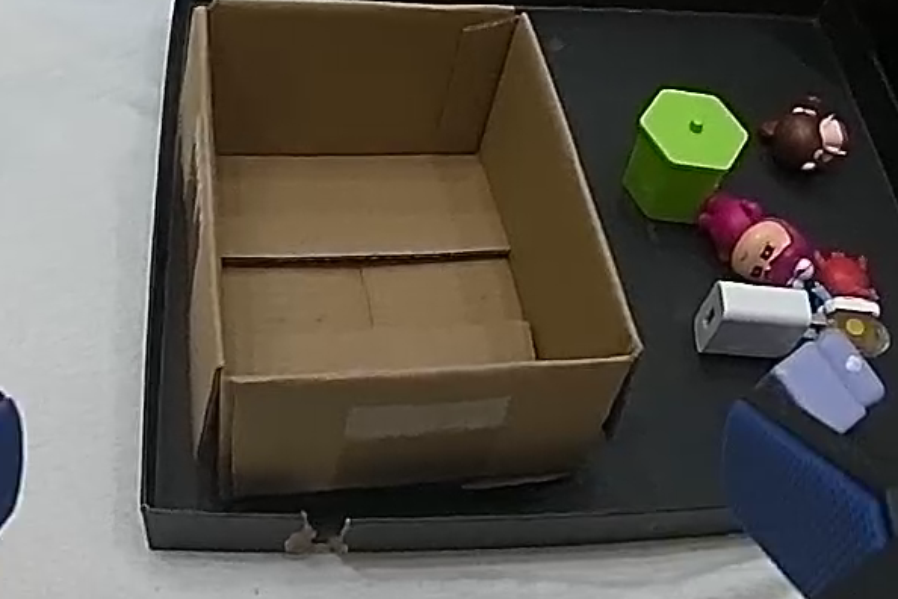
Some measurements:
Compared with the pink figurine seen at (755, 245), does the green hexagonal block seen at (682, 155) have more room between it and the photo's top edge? no
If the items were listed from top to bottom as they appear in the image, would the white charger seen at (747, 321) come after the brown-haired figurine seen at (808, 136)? yes
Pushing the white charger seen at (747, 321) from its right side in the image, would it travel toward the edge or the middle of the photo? the middle
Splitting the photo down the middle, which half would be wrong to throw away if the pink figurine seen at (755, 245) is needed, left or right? right
